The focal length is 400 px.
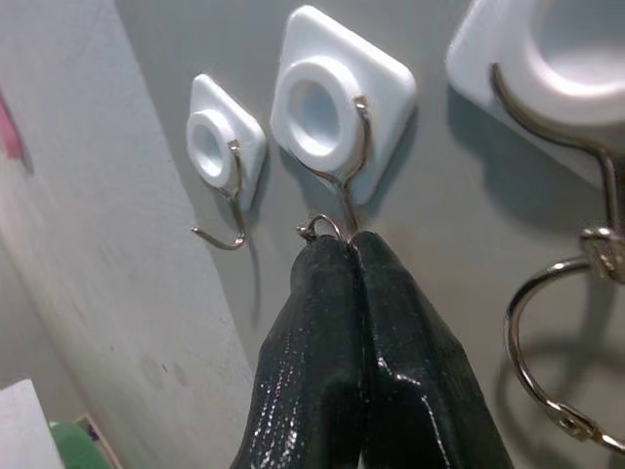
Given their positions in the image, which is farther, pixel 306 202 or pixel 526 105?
pixel 306 202

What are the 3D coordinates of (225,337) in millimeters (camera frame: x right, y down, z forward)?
(-51, 64, 238)

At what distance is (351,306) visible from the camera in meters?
0.069

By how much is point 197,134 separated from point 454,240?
0.348ft

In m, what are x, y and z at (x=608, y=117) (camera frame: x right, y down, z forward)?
(0.045, -0.017, 0.061)

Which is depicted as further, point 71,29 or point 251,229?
point 71,29

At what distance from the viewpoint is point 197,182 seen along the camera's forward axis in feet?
0.606

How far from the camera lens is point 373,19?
0.295 feet

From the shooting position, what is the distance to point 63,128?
327 millimetres

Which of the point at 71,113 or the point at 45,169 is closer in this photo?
the point at 71,113

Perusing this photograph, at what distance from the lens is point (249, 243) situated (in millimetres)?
170

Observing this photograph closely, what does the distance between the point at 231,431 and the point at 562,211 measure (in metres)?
0.294

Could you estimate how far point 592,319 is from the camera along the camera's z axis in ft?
0.254

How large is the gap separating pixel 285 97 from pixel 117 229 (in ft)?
0.858

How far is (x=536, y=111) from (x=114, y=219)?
1.040 feet

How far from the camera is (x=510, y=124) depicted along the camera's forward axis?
0.245 feet

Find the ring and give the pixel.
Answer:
(316, 229)

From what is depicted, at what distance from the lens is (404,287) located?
0.246ft
